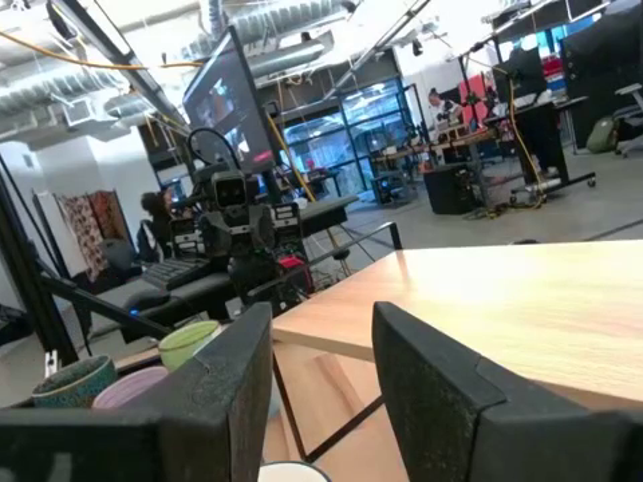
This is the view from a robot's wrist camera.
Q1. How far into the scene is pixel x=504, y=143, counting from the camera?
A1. Approximately 4.8 m

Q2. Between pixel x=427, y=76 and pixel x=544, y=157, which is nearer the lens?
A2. Pixel x=544, y=157

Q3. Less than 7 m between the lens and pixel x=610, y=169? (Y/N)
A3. Y

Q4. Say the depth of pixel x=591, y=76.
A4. Approximately 5.1 m

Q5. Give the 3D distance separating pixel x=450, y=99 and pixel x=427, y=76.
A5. Approximately 0.5 m

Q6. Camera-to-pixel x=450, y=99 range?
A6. Approximately 5.3 m

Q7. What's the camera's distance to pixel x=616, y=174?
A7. Approximately 4.6 m

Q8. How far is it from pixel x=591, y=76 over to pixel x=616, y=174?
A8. Approximately 1.3 m

